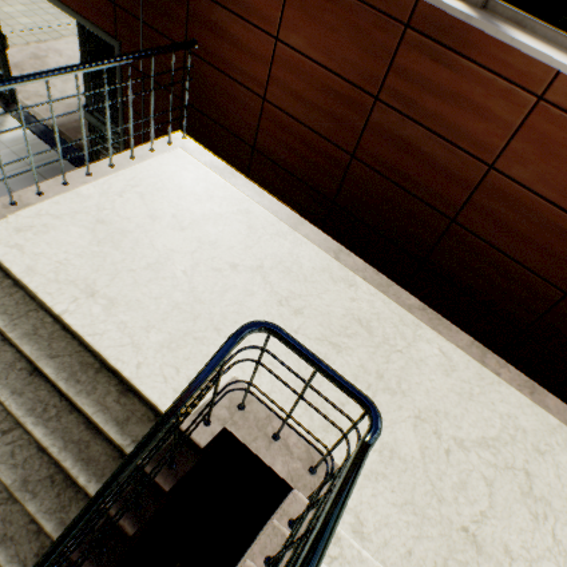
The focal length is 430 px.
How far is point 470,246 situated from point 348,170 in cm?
122

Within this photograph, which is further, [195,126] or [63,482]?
[195,126]

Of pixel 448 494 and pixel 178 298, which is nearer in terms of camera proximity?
pixel 448 494

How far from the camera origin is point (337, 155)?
3.86 metres

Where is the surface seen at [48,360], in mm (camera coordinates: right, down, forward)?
(-1657, 553, 2970)

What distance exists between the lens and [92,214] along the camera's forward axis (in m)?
3.76

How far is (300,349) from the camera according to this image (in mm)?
2145

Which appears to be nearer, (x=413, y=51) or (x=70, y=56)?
(x=413, y=51)

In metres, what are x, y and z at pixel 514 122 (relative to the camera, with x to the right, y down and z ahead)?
(1.52, -1.05, 2.94)

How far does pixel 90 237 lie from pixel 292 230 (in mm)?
1832

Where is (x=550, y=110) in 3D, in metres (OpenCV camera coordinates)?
(1.67, -1.07, 2.79)

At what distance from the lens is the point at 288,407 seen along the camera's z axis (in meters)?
2.99

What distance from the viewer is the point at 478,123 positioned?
3072mm

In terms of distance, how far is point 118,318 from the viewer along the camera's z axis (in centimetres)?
313

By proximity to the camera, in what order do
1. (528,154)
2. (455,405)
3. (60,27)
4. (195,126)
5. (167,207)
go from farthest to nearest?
(60,27) → (195,126) → (167,207) → (455,405) → (528,154)

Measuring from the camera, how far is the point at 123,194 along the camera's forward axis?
4026 millimetres

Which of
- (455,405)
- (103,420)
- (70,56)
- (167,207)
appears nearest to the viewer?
(103,420)

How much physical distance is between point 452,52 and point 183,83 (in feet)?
8.87

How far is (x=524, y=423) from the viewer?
3414 millimetres

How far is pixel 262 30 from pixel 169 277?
2.19 meters

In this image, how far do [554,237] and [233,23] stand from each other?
312cm

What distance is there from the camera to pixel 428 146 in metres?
3.35

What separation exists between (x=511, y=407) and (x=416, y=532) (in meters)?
1.47
